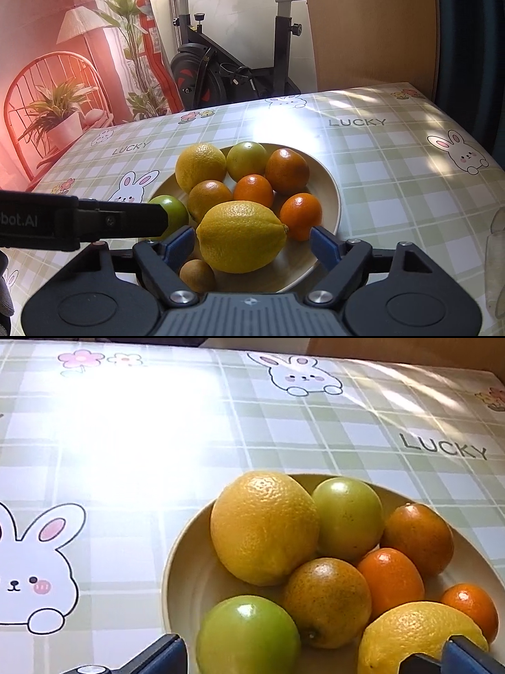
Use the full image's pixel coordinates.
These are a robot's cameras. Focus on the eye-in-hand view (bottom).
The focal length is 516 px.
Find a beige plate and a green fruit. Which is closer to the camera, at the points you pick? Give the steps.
Beige plate: at (184, 580), depth ≈ 24.4 cm
Green fruit: at (248, 649), depth ≈ 20.0 cm
Compare the depths: 20.0 < 24.4
Closer to the camera: green fruit
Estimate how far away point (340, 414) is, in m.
0.426
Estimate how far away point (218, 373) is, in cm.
42.5
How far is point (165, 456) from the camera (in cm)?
33.0
